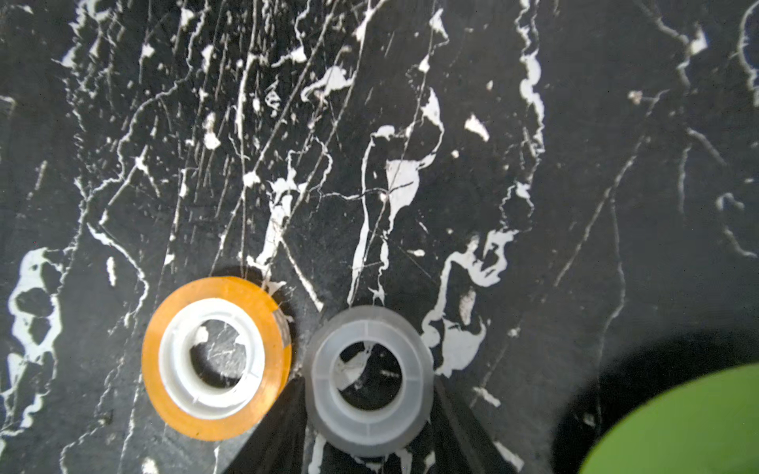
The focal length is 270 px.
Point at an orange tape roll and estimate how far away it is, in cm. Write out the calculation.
Location: (212, 413)
Endpoints: (142, 358), (291, 358)
Apparent span = 291 − 142 = 149 px
True span ≈ 5.5 cm
Distance = focal length × true span / apparent span = 270 × 5.5 / 149 = 10.0 cm
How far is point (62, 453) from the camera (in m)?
0.106
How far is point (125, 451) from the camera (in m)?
0.105
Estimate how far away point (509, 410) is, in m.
0.095
